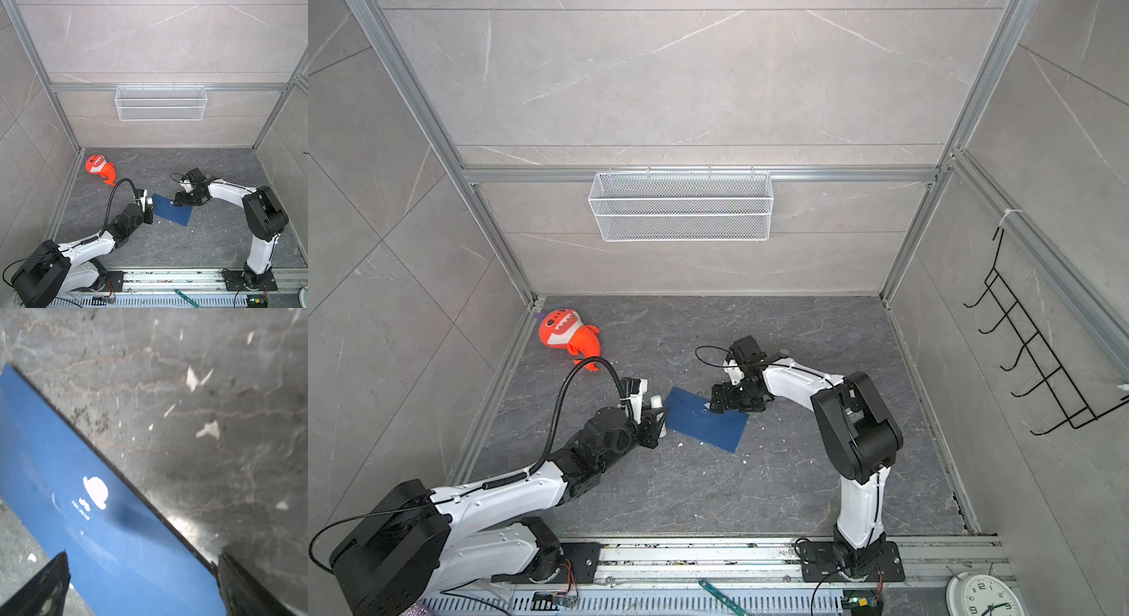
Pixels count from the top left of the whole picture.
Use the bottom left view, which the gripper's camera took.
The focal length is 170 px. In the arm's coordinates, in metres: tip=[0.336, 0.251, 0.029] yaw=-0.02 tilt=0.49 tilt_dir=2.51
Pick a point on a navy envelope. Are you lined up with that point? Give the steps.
Navy envelope: pixel (68, 457)
Spot straight below the gripper: (153, 541)
Gap right in the picture ≈ -0.065 m
Gap up in the picture ≈ 0.048 m
Picture right, in the arm's axes = (cos(yaw), sin(yaw)) = (cos(-0.02), sin(-0.02)) = (1.000, -0.020)
Picture up, in the arm's axes = (-sin(yaw), cos(yaw)) = (0.020, 1.000)
Move = gap right × picture right + gap up × picture up = -0.065 × (1.000, -0.020) + 0.048 × (0.020, 1.000) = (-0.064, 0.049) m
New position = tip + move = (0.336, 0.251) + (-0.064, 0.049) = (0.272, 0.300) m
Distance to move = √((-0.064)² + 0.049²) = 0.081 m
Lined up (within 0.02 m)? 0.081 ≥ 0.02, so no
